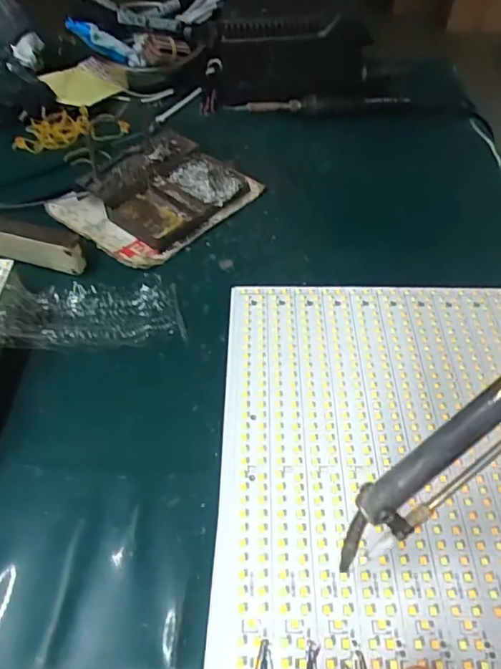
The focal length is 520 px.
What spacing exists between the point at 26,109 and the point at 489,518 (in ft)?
1.728

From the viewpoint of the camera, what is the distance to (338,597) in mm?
226

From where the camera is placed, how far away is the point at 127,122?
52.7cm

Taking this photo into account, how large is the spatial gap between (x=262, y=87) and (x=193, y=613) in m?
0.480

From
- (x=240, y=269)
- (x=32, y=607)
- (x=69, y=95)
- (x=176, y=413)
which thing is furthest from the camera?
(x=69, y=95)

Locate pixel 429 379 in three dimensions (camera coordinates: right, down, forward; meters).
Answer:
(0.103, 0.026, 0.300)

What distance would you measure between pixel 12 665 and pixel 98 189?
0.328m

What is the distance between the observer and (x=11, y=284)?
1.106ft

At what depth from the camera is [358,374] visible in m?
0.303

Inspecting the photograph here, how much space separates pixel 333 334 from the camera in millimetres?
323

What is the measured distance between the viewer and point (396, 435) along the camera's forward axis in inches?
10.88

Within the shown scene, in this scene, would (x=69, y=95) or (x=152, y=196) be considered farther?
(x=69, y=95)

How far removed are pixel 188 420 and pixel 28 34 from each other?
474mm

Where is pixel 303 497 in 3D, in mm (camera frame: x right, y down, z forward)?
(26, 80, 256)

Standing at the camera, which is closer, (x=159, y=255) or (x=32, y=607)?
(x=32, y=607)

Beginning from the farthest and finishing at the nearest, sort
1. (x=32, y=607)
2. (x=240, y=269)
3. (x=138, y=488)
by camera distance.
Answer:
(x=240, y=269)
(x=138, y=488)
(x=32, y=607)

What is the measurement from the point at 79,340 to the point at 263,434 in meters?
0.142

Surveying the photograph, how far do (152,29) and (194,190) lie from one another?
8.40 inches

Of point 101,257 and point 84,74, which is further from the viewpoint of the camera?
point 84,74

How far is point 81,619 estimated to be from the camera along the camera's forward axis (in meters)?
0.245

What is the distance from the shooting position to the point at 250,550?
239 mm

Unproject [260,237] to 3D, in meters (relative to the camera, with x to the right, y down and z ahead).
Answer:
(0.009, -0.080, 0.432)

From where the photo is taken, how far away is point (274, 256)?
0.415 m
